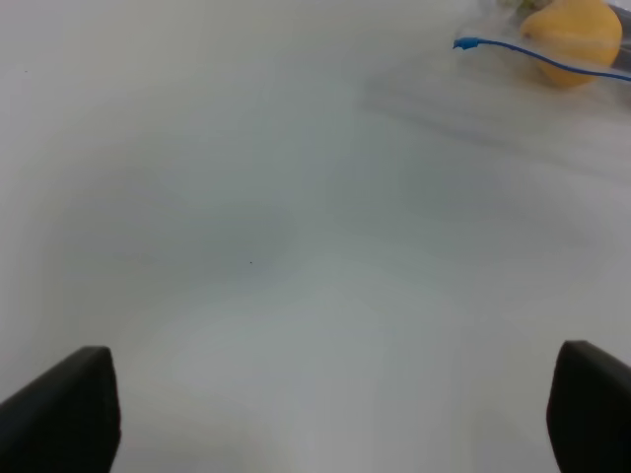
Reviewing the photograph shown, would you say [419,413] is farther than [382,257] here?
No

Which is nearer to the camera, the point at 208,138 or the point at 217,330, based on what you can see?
the point at 217,330

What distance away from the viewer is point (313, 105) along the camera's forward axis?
0.558 meters

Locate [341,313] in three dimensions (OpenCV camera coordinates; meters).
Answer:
(0.015, 0.053, 0.426)

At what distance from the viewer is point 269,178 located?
1.645 feet

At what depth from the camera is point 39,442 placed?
0.304ft

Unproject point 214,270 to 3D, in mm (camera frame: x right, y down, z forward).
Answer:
(-79, 23, 445)

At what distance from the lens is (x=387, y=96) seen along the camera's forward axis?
0.569 meters

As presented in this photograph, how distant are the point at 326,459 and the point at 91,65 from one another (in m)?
0.433

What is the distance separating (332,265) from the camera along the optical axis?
451 mm

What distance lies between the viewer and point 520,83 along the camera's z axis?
1.922 ft

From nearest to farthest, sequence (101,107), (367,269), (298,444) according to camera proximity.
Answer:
(298,444)
(367,269)
(101,107)

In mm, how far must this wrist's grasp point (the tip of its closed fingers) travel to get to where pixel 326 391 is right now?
275

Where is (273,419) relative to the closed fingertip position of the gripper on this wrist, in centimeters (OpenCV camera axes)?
(-3.3, 8.3, 25.4)

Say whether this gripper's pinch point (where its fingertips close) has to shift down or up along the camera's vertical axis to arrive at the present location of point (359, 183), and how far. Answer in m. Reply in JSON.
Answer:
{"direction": "up", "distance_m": 0.078}

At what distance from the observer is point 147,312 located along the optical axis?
0.422 meters

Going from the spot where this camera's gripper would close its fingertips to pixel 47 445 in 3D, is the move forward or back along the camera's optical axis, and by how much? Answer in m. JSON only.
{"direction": "back", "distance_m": 0.029}

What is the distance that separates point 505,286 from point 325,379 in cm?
15.4

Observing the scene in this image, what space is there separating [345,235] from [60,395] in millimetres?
375

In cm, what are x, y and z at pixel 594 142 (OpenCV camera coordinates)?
(24.5, -8.8, 54.2)

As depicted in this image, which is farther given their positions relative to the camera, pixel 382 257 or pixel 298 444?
pixel 382 257

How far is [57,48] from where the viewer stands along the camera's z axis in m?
0.594

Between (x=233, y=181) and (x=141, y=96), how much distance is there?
0.139 meters

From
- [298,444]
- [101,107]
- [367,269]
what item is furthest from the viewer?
[101,107]

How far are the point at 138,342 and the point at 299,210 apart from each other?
160 mm

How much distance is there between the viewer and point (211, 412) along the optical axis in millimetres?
379

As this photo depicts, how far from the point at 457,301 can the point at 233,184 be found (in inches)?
8.03
